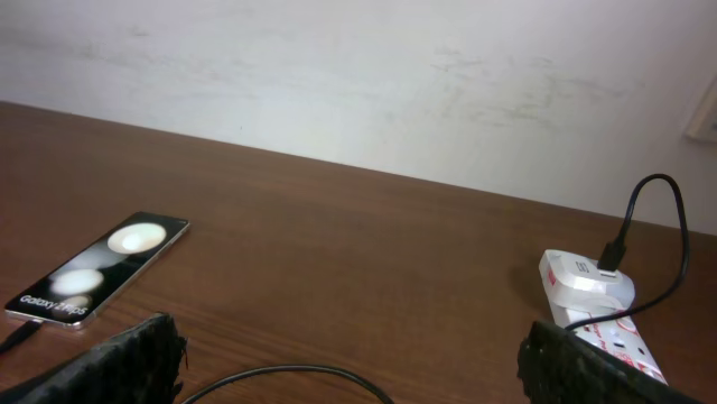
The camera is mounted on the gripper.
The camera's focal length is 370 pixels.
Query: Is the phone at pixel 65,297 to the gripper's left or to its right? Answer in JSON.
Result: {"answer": "left"}
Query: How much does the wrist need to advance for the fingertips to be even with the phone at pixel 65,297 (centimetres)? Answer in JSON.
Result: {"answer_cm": 17.4}
